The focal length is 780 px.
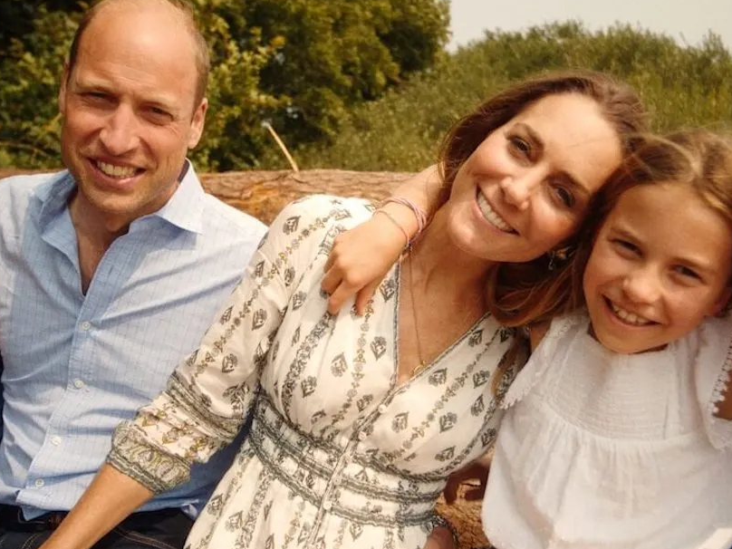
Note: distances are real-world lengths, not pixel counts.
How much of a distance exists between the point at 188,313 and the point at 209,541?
2.12 feet

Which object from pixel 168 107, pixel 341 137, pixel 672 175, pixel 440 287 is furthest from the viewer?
pixel 341 137

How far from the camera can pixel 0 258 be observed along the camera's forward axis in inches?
91.6

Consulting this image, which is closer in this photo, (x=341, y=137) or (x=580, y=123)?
(x=580, y=123)

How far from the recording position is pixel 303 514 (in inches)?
69.2

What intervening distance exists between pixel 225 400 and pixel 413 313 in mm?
495

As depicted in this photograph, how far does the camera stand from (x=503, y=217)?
1669 millimetres

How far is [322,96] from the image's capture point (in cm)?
962

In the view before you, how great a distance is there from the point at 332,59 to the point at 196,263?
25.9 ft

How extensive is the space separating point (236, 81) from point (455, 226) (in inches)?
244

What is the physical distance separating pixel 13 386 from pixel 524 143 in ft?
5.32

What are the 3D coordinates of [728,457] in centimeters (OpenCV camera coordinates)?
(80, 40, 168)

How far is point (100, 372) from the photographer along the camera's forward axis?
2196 mm

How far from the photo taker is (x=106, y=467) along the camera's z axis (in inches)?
74.3

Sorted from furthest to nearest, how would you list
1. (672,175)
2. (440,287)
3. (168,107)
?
(168,107)
(440,287)
(672,175)

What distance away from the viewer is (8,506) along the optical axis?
2.23m

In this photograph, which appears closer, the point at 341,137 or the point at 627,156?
the point at 627,156

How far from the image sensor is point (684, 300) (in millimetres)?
1556

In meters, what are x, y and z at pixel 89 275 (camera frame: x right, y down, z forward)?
(-0.79, 0.00, 2.27)

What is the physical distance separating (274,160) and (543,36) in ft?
16.9

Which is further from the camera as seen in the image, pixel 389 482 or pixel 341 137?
pixel 341 137

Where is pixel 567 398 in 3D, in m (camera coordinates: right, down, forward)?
(0.46, 0.28, 1.75)

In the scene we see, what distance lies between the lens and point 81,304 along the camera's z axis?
2.20m
